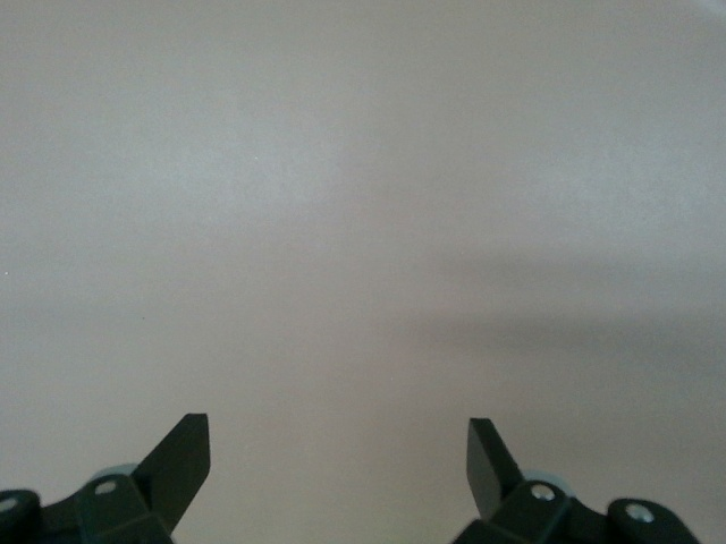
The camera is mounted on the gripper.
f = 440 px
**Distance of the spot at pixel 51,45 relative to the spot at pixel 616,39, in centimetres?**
71.4 cm

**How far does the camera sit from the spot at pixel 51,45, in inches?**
22.0 in

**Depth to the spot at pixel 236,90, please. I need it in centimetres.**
56.1 cm

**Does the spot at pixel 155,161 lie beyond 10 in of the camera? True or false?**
true

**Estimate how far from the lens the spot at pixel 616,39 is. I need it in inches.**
21.4 in

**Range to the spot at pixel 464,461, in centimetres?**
61.9 cm

